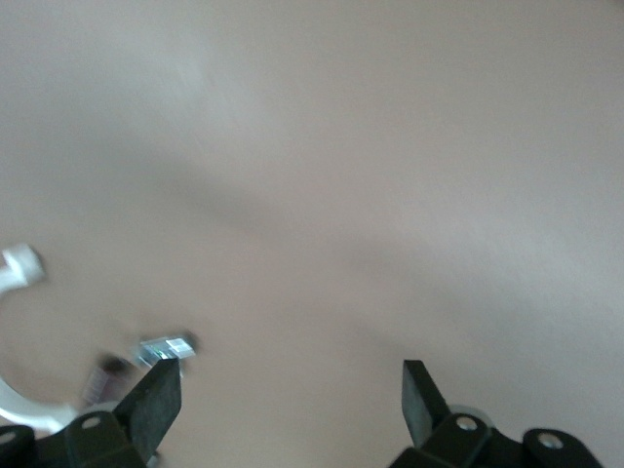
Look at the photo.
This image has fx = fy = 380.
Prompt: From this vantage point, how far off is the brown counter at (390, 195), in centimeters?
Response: 35.5 cm, roughly.

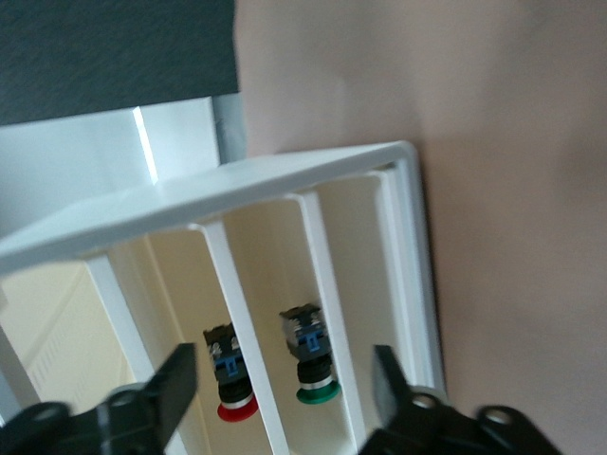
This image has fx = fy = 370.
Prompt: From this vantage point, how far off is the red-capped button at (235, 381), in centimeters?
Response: 30.6 cm, roughly.

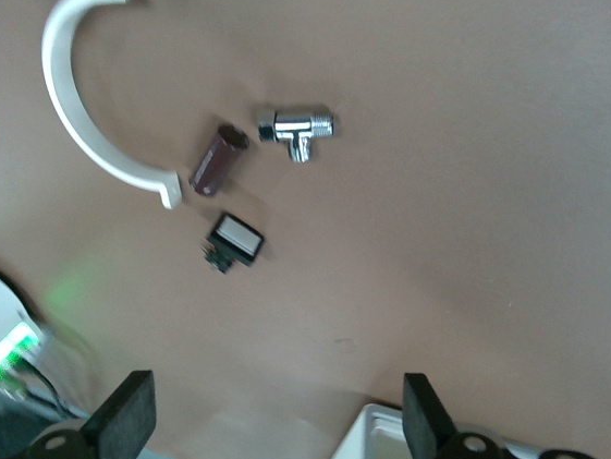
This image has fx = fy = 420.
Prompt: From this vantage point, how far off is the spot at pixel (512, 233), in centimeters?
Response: 36.7 cm, roughly.

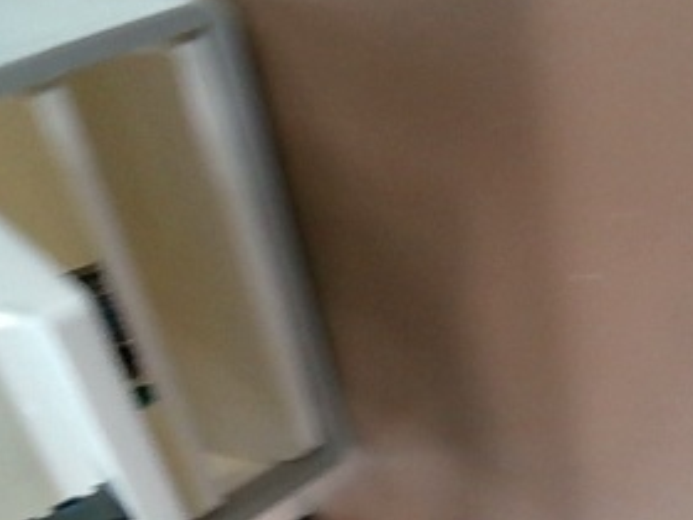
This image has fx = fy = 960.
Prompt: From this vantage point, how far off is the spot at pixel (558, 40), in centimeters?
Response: 28.8 cm, roughly.

